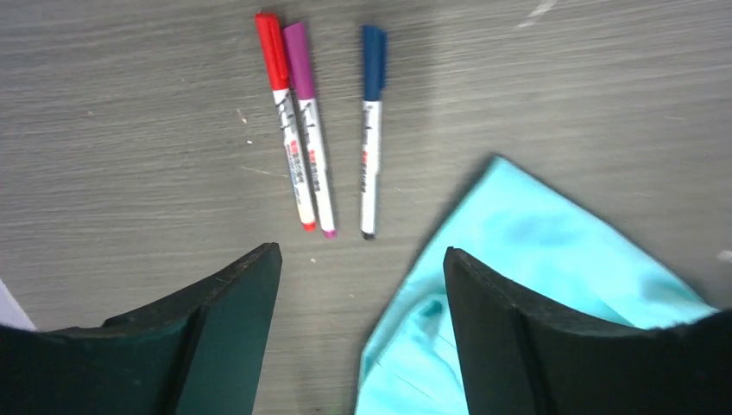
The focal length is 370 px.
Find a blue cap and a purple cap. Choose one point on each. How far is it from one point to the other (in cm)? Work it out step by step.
Blue cap: at (375, 35), depth: about 20.7 cm
Purple cap: at (296, 35), depth: about 20.8 cm
Offset in the image plane: about 4.4 cm
Depth offset = 20.8 - 20.7 = 0.1 cm
Total distance = sqrt(offset in the image plane^2 + depth offset^2) = sqrt(4.4^2 + 0.1^2) = 4.4 cm
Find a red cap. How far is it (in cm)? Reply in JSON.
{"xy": [265, 19], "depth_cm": 20.4}
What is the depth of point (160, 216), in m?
0.28
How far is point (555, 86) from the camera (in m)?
0.23
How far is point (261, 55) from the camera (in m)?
0.22
